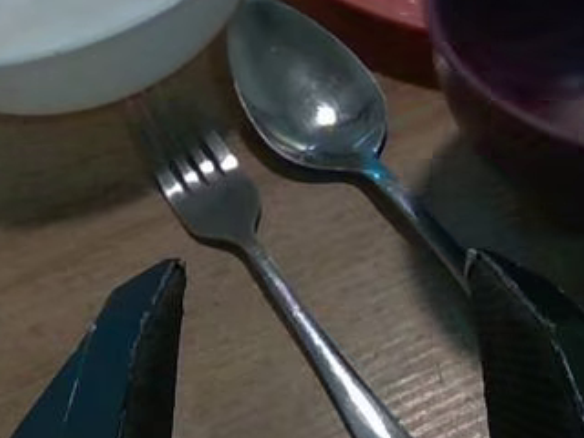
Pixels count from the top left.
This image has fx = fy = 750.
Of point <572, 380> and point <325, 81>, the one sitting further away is point <325, 81>.
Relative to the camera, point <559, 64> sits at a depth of 8 inches.
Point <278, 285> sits 8 inches from the camera.
